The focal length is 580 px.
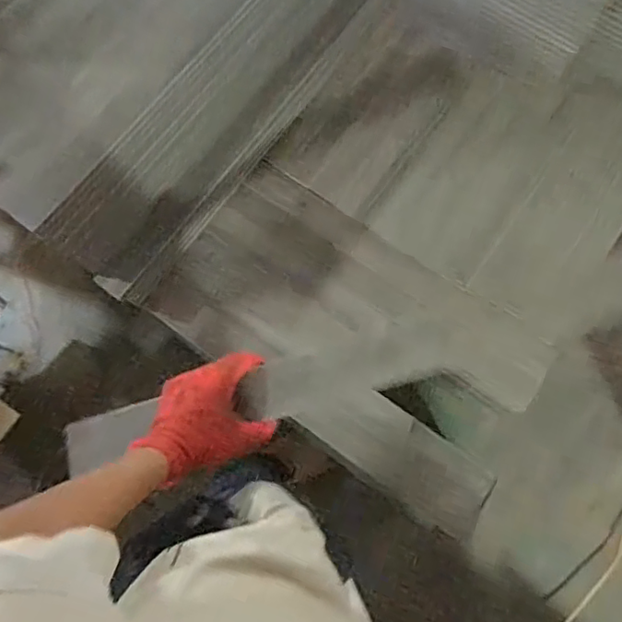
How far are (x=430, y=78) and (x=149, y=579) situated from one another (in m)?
1.024

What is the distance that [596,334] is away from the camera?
4.807 feet

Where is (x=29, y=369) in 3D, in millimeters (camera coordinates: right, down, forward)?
(-748, 144, 1604)

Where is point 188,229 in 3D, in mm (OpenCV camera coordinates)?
(-234, -161, 1110)

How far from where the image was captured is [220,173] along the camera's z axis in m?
1.114

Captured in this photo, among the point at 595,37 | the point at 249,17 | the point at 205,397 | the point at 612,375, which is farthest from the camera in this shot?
the point at 612,375

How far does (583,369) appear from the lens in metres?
1.483

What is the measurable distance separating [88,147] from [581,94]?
0.956 m

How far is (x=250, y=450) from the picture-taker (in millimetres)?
683

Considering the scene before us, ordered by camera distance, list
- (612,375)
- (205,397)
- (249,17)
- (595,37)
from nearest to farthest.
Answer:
(205,397) → (249,17) → (595,37) → (612,375)

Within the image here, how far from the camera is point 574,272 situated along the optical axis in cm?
110.9

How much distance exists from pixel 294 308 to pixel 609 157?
27.99 inches

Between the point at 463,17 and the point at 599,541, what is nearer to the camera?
the point at 463,17

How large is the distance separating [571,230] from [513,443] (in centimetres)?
65.0

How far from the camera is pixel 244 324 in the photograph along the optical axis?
3.878 feet

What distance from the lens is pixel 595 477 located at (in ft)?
4.885

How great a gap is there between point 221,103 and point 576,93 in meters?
0.724

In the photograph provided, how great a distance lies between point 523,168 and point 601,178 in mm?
153

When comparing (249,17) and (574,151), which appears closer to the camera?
(249,17)

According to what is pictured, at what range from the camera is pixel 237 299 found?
3.856 ft

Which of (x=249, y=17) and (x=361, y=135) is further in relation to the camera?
(x=361, y=135)

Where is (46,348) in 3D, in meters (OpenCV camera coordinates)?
(-0.712, 0.091, 1.619)

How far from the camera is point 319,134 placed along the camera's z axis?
3.832 feet
